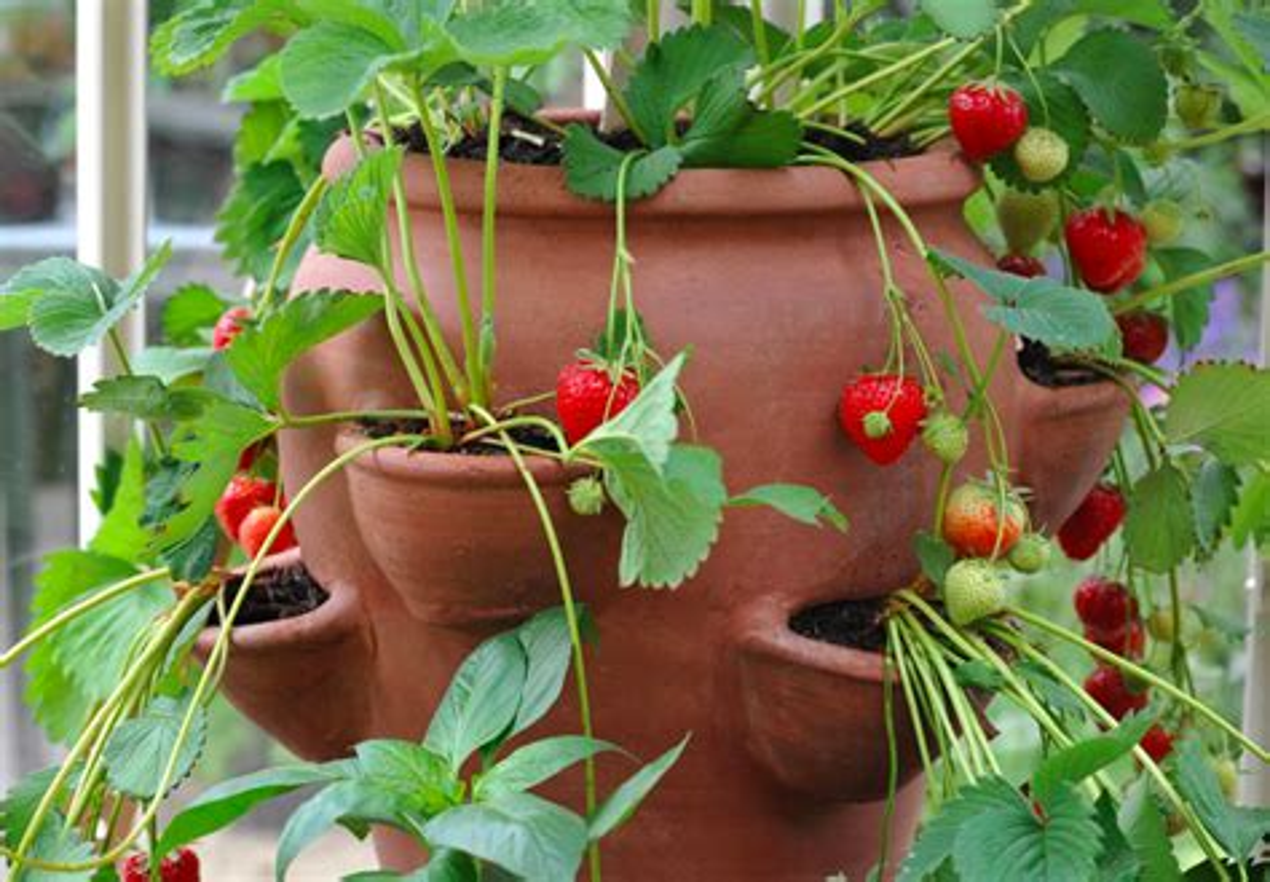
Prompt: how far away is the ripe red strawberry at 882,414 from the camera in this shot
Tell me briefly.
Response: The ripe red strawberry at 882,414 sits about 1.29 meters away.

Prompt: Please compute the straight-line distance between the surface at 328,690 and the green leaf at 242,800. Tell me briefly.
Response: Estimated: 0.17 meters.

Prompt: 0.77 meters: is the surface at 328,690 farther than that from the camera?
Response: Yes

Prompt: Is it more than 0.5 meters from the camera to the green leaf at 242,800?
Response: Yes

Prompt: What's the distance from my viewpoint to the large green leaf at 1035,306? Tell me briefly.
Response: The large green leaf at 1035,306 sits about 1.27 meters away.

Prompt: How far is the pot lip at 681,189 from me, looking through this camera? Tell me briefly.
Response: Close to 1.31 meters.

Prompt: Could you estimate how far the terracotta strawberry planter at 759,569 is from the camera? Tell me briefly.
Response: Roughly 1.32 meters.

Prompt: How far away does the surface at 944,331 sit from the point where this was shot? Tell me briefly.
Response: 1.35 meters from the camera.

